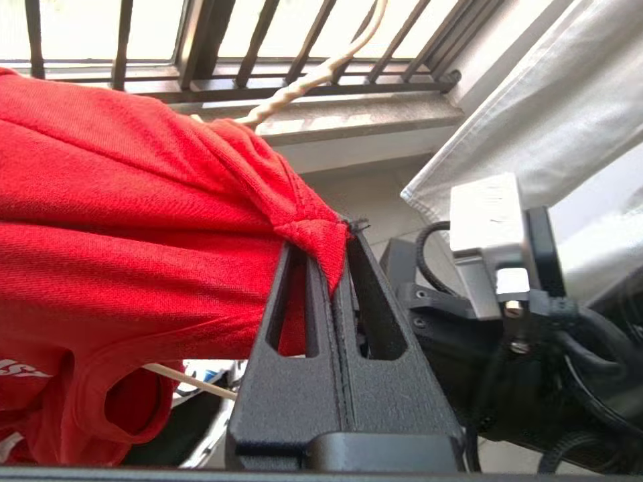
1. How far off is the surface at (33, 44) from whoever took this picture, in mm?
633 millimeters.
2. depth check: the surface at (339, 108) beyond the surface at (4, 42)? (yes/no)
Yes.
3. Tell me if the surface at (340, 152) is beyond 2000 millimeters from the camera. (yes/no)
No.
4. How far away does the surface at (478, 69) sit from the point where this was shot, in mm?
1303 millimeters.
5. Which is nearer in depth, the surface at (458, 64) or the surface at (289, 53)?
The surface at (289, 53).
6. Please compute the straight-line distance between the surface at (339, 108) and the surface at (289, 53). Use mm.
189 millimeters.
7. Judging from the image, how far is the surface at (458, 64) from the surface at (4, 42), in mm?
1161 millimeters.
